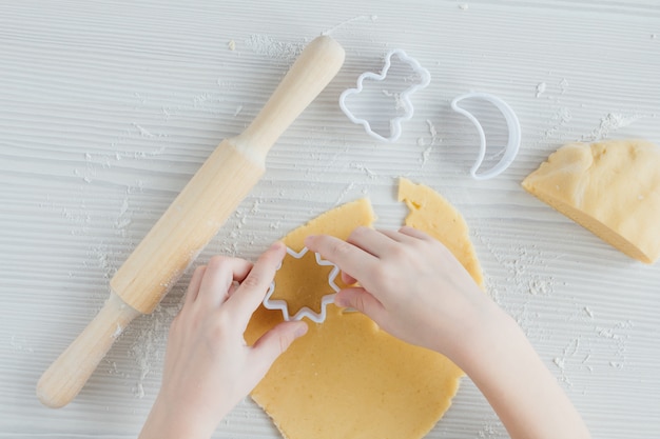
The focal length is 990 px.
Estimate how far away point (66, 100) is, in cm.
71.3
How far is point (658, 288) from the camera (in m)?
0.717
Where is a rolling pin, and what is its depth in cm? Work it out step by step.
Pixel: (189, 222)
Opposite edges: (43, 402), (334, 42)
Apparent span = √((334 - 43)² + (402 - 42)²) = 463 px
Physical span ≈ 31.5 cm
Depth = focal length · physical span / apparent span = 990 · 31.5 / 463 = 67.4 cm
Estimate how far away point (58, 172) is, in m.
0.711
